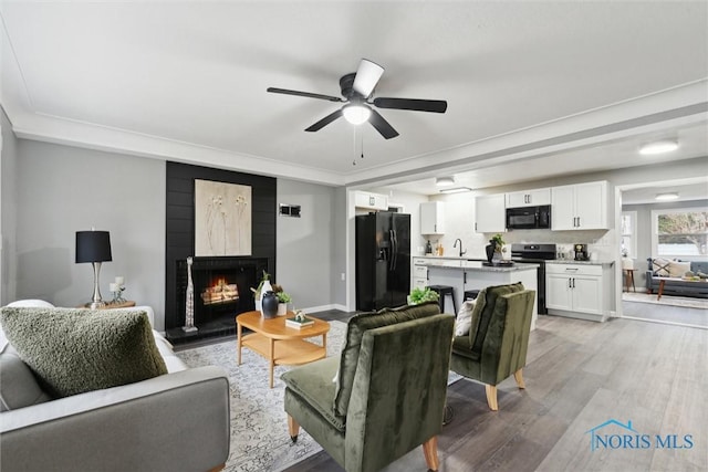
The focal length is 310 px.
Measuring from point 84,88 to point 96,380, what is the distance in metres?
2.57

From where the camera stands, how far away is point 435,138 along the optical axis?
12.2ft

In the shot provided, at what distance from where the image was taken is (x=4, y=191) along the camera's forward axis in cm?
279

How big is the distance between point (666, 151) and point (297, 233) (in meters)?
5.27

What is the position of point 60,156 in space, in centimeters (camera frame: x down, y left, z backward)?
(-88, 324, -346)

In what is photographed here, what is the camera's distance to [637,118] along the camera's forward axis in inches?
107

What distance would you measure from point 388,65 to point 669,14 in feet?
5.16

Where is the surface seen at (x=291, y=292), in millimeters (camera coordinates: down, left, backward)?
(968, 1072, -5371)

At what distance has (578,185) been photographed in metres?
5.30

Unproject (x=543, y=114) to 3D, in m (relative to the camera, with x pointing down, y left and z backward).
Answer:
(-1.17, -1.83, -3.01)

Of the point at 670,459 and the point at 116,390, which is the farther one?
the point at 670,459

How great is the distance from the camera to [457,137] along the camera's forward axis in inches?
144

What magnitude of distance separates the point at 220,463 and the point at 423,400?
1003 millimetres

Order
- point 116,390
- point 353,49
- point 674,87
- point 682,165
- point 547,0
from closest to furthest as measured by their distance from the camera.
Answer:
point 116,390 → point 547,0 → point 353,49 → point 674,87 → point 682,165

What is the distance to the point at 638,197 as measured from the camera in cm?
717

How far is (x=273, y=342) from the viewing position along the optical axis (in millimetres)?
2787

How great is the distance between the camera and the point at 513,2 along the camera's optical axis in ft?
5.46

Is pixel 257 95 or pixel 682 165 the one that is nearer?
pixel 257 95

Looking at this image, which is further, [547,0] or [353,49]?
[353,49]

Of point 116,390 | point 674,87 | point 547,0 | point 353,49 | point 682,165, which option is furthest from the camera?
point 682,165

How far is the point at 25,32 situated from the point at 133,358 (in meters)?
2.15

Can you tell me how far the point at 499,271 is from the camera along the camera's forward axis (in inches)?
160

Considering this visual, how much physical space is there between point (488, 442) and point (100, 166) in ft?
15.4
